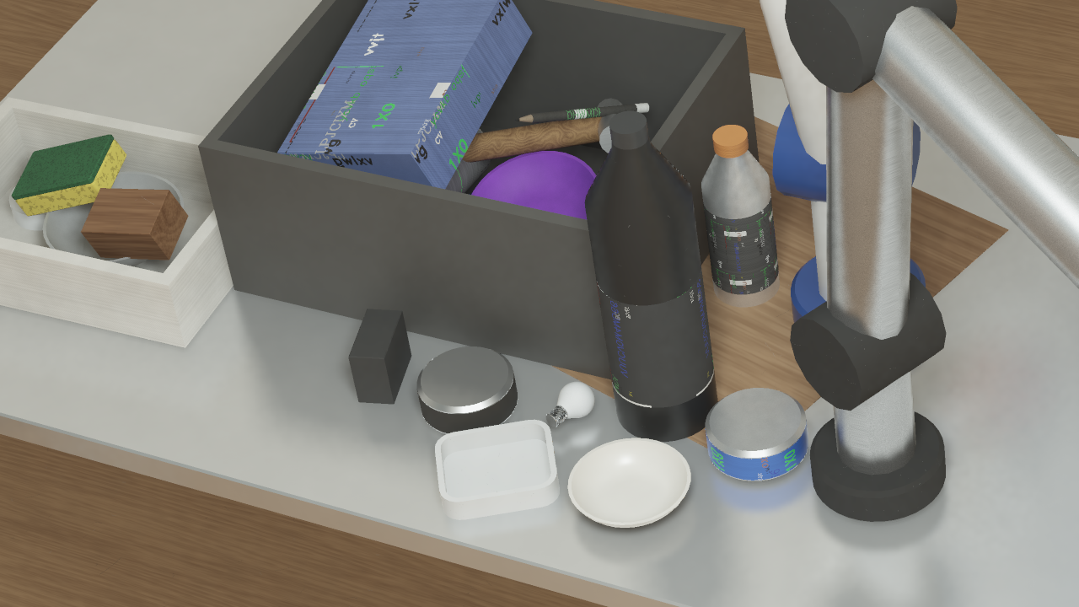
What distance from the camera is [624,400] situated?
8.745ft

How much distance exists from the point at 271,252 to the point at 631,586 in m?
0.51

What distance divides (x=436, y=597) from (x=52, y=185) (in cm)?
93.1

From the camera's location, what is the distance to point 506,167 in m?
2.86

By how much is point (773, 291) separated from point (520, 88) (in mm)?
351

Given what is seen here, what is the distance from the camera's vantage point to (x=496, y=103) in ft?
9.87

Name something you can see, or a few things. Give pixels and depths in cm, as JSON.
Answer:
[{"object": "block", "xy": [135, 223], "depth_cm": 286.1}, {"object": "can", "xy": [467, 389], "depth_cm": 270.6}]

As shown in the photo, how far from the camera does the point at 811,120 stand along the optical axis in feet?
8.41

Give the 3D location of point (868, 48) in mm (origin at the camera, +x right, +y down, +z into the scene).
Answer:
(233, -180, 2223)

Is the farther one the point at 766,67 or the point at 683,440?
the point at 766,67

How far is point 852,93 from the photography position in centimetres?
228.7

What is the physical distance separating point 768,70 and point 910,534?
1.87m

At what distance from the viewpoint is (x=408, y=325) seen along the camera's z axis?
111.06 inches

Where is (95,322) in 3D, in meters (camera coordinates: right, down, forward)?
(-0.407, 0.017, 2.882)

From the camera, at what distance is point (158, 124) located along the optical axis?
3.11 metres

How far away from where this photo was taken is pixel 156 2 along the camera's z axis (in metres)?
3.27

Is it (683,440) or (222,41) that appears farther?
(222,41)

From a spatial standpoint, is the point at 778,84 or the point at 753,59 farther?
the point at 753,59
